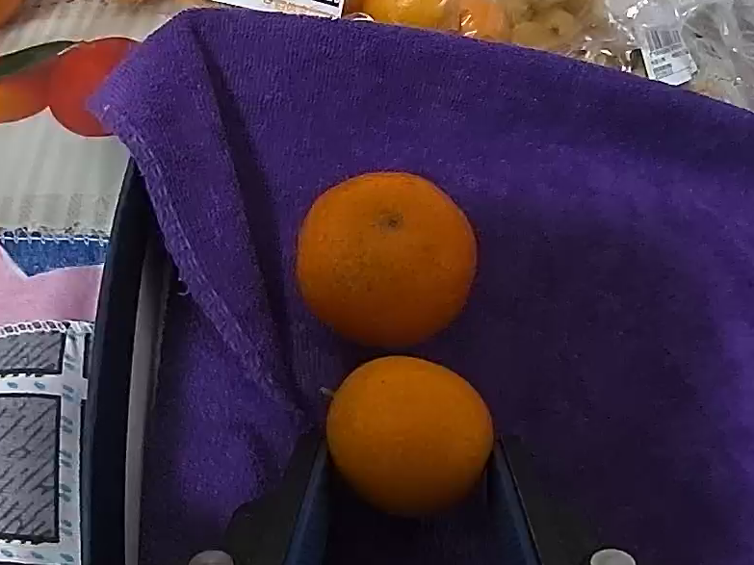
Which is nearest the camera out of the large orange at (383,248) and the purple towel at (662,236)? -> The large orange
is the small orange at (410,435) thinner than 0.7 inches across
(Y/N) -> N
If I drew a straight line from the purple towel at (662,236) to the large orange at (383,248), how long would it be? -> About 5 inches
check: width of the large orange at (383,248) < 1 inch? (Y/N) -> N
